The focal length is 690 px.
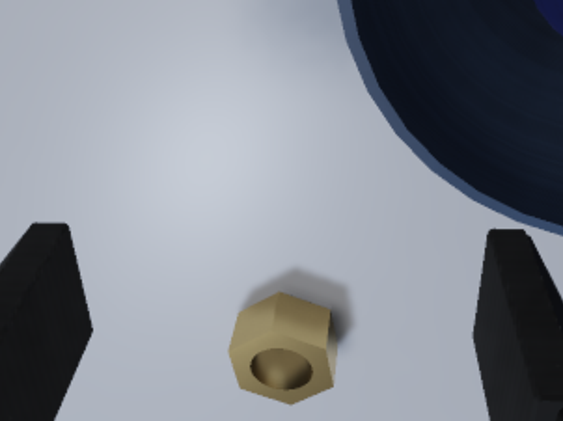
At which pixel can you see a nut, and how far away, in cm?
(278, 366), 29.6 cm

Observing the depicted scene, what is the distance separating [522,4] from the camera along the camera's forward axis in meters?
0.19

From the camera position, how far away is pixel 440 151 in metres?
0.17

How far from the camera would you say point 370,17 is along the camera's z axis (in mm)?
158

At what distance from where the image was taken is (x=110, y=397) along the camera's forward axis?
34.3cm
